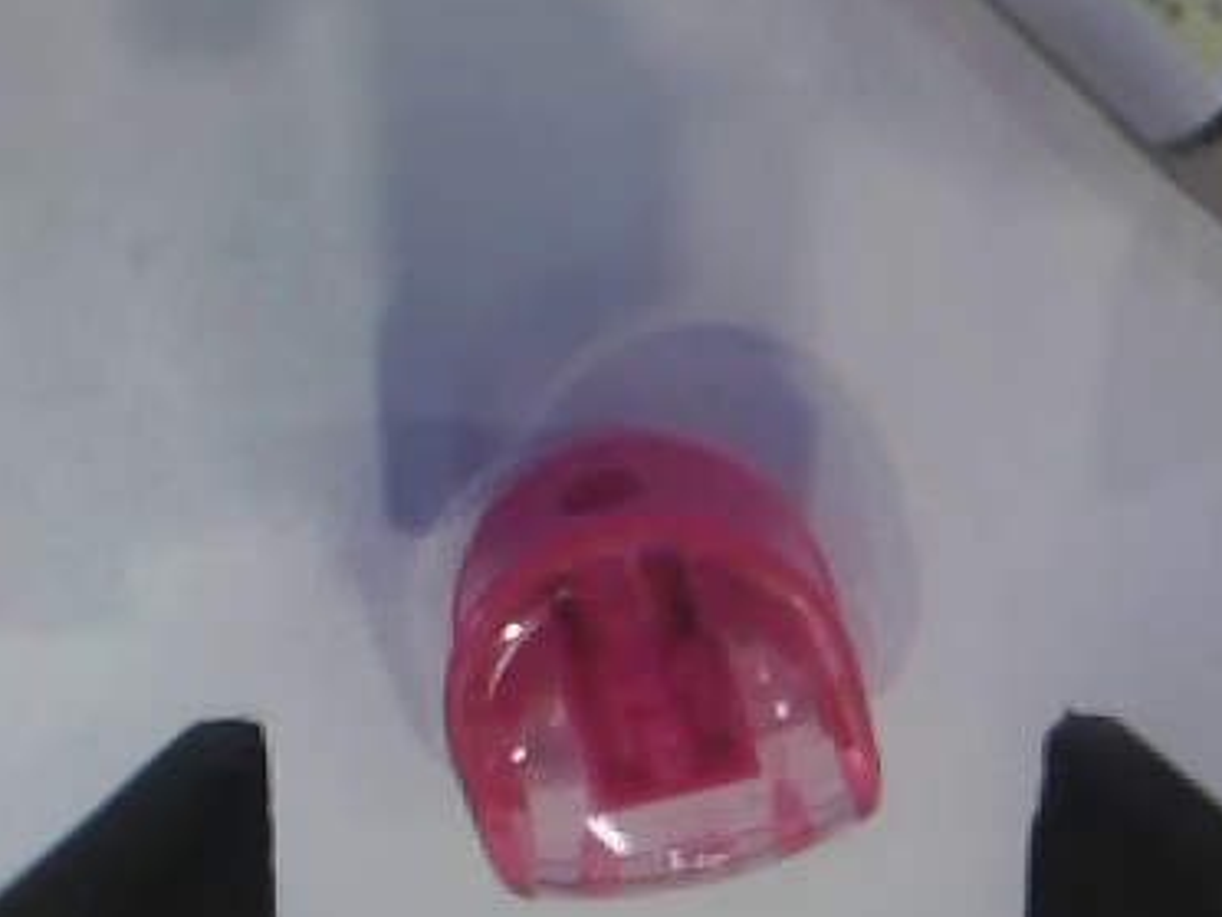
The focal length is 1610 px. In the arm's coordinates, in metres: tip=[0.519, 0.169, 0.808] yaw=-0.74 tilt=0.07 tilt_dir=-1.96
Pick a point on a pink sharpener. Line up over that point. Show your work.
Pink sharpener: at (661, 665)
Going straight down, the gripper lands at: (649, 688)
Error right in the picture ~ 0.001 m
Error up in the picture ~ 0.002 m
Picture right, in the arm's axes = (cos(yaw), sin(yaw)) = (cos(-0.74), sin(-0.74)) = (0.738, -0.674)
Picture up, in the arm's axes = (-sin(yaw), cos(yaw)) = (0.674, 0.738)
Move = error right * picture right + error up * picture up = 0.001 * (0.738, -0.674) + 0.002 * (0.674, 0.738) = (0.002, 0.001) m
Goal = tip + move = (0.519, 0.169) + (0.002, 0.001) = (0.521, 0.170) m
Length of the move = sqrt(0.002**2 + 0.001**2) = 0.002 m
Lined up before the move (within 0.02 m)? 0.002 < 0.02, so yes
